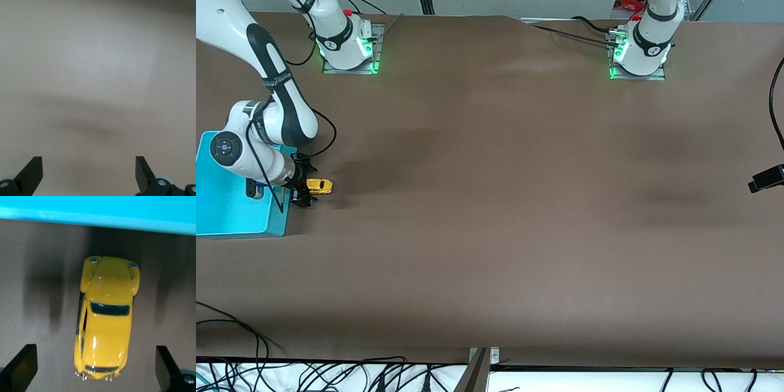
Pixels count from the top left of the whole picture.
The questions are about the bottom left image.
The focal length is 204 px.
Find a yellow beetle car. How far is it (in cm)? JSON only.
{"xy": [105, 316], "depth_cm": 14.1}
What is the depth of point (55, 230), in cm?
17.0
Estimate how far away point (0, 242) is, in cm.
16.7
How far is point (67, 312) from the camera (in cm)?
18.3
